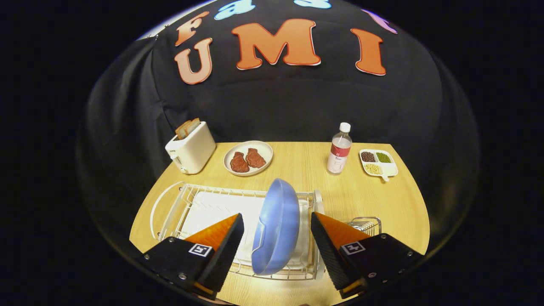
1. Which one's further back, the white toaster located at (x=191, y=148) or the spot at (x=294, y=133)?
The spot at (x=294, y=133)
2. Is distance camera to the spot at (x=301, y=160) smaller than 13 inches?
No
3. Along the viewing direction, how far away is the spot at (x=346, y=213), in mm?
314 millimetres
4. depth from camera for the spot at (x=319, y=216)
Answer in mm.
128 millimetres
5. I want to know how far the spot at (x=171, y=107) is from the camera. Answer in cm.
61.0 centimetres
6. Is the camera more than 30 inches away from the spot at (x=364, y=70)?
No
